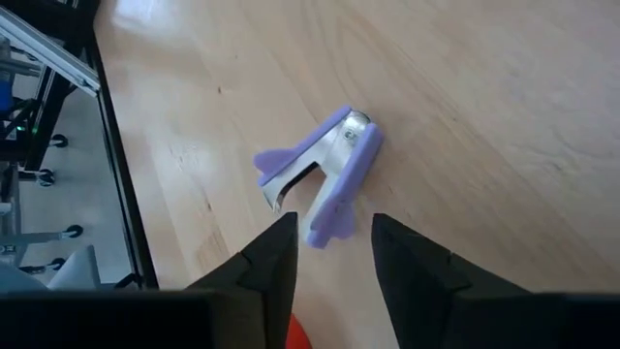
Is the purple staple remover seen at [339, 149] positioned less than 5.9 cm from the arm's fingertips?
Yes
